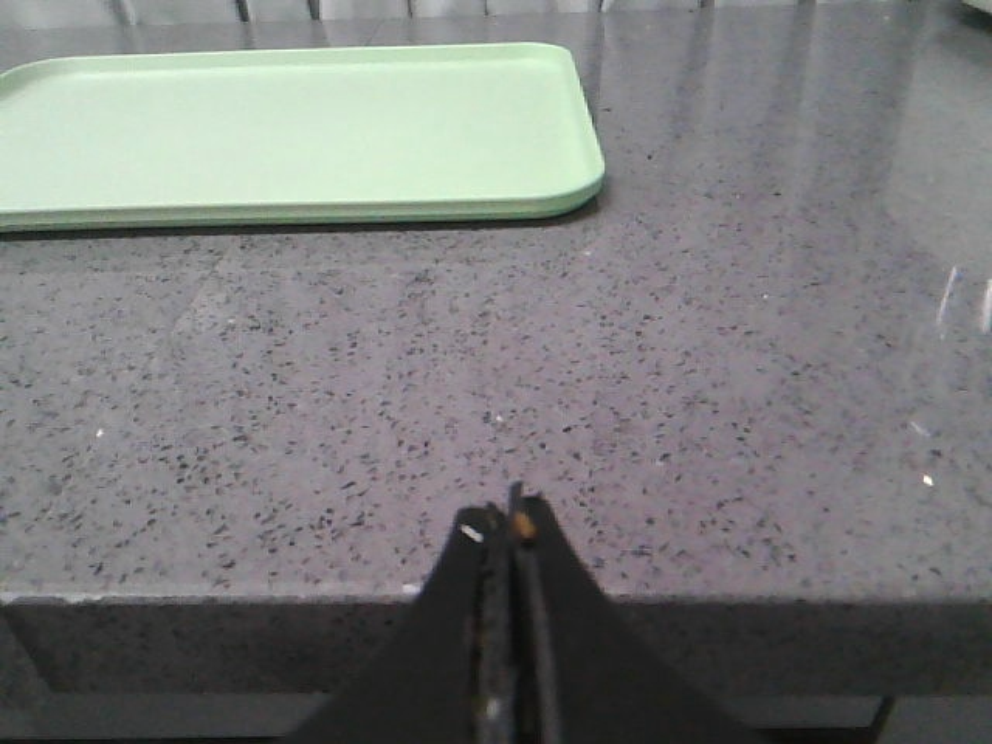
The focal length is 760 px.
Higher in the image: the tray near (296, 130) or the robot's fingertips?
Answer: The tray near (296, 130) is higher in the image.
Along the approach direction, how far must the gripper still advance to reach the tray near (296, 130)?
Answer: Around 34.2 centimeters forward.
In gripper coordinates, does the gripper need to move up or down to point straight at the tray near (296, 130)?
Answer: It's up in the gripper's frame.
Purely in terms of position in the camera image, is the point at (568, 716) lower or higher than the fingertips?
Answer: The point at (568, 716) is lower in the camera image.
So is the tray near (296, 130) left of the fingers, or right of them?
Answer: That's left.
